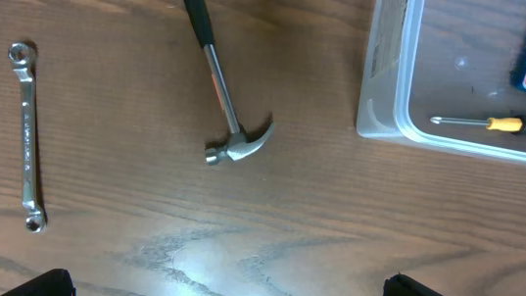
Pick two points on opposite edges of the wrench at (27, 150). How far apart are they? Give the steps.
True size ~ 16.7 cm
Endpoints: (21, 43), (32, 231)
Apparent size = sqrt((32 - 21)**2 + (231 - 43)**2) = 188 px
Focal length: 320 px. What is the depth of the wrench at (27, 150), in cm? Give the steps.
Distance = focal length * true size / apparent size = 320 * 16.7 / 188 = 28.4 cm
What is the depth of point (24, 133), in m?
0.283
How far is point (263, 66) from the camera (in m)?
0.285
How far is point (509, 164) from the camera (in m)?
0.288
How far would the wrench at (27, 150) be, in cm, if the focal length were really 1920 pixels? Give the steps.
Distance = focal length * true size / apparent size = 1920 * 16.7 / 188 = 170.6 cm
